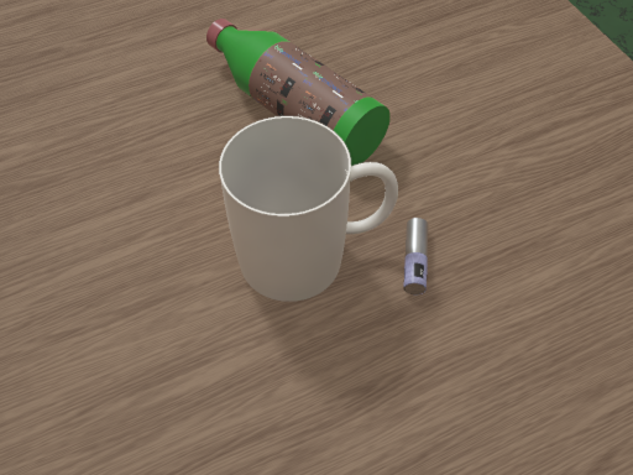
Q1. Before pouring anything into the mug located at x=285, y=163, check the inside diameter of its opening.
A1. 0.091 meters

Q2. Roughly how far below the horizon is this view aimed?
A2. 54°

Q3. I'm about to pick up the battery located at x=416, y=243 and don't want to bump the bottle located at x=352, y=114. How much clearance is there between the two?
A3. 0.079 meters

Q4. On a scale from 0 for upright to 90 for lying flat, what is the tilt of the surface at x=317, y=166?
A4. 1°

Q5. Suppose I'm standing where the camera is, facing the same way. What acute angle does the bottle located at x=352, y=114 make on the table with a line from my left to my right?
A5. 45°

